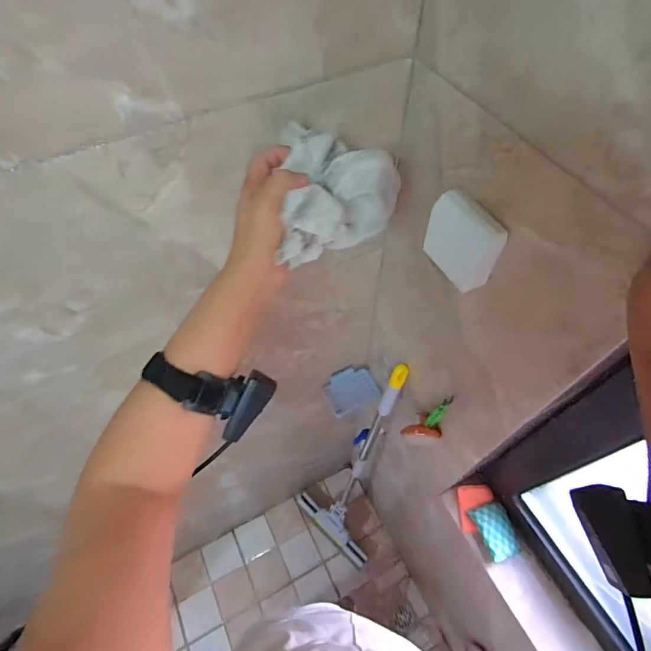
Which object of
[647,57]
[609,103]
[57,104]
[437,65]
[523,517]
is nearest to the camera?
[647,57]

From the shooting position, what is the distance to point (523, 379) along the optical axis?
51.0cm

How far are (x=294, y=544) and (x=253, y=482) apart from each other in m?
0.300

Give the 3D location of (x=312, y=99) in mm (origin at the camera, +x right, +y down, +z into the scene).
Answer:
(-13, -236, 426)

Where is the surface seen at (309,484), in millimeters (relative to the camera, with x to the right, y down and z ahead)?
(-69, 672, 1721)

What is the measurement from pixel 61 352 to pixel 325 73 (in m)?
0.466

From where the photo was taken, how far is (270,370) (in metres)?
0.825

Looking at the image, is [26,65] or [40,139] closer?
[26,65]

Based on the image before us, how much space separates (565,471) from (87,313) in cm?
82.3

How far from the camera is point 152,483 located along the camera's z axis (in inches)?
12.77

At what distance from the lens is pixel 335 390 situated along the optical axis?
101.1 centimetres

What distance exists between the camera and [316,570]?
1638 millimetres

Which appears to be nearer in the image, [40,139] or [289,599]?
[40,139]

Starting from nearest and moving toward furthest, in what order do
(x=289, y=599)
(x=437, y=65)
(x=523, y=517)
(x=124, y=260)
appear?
(x=437, y=65) < (x=124, y=260) < (x=523, y=517) < (x=289, y=599)

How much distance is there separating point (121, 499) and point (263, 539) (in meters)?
1.541

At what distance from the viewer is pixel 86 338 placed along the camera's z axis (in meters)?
0.532

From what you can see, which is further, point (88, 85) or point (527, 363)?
point (527, 363)

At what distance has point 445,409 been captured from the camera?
0.716 meters

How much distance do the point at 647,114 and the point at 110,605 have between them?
482 mm

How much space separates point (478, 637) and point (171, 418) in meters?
1.366

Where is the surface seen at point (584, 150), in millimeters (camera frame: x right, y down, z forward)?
(204, -138, 321)

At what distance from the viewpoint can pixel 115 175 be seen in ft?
1.285

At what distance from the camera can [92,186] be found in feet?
1.281
